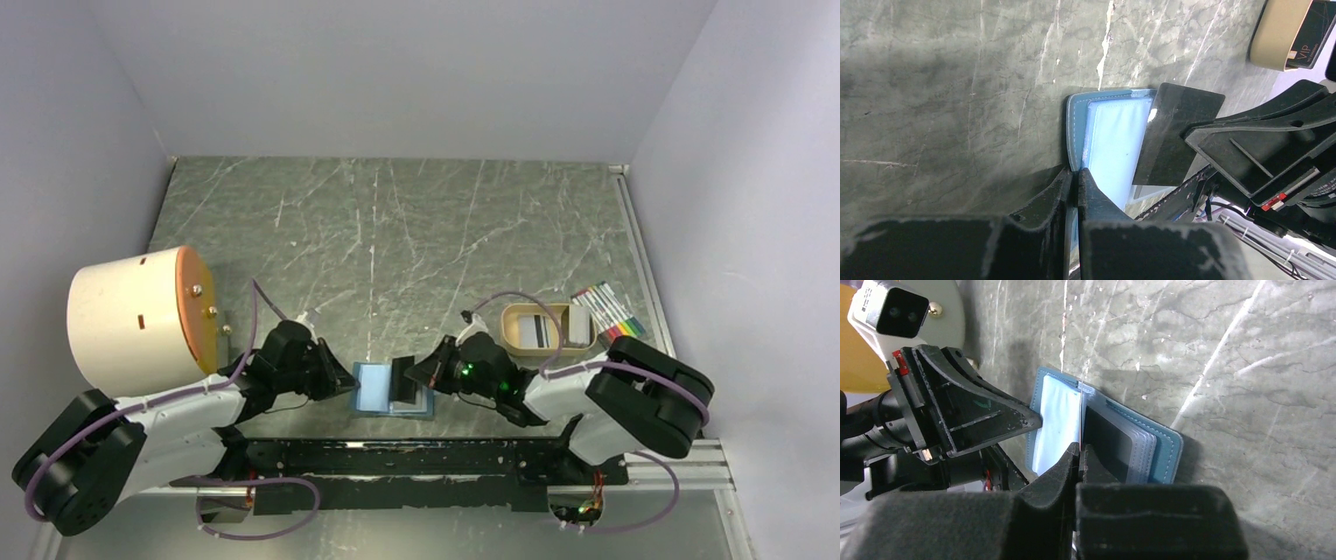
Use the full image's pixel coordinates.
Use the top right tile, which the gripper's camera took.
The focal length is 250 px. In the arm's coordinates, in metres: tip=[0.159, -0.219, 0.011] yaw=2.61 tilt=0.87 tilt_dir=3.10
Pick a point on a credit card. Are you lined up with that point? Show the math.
Credit card: pixel (1176, 134)
Where the gripper would land if it went straight down: (1068, 166)
Error right in the picture: about 0.089 m
Error up in the picture: about -0.002 m
Picture right, in the arm's axes = (cos(yaw), sin(yaw)) = (cos(2.61), sin(2.61)) = (-0.862, 0.507)
Picture up, in the arm's axes = (-sin(yaw), cos(yaw)) = (-0.507, -0.862)
Move = error right * picture right + error up * picture up = 0.089 * (-0.862, 0.507) + (-0.002) * (-0.507, -0.862) = (-0.076, 0.047) m
New position = tip + move = (0.159, -0.219) + (-0.076, 0.047) = (0.083, -0.172) m
Length of the move = sqrt((-0.076)^2 + 0.047^2) = 0.089 m
Lined up (within 0.02 m)? 0.089 >= 0.02, so no
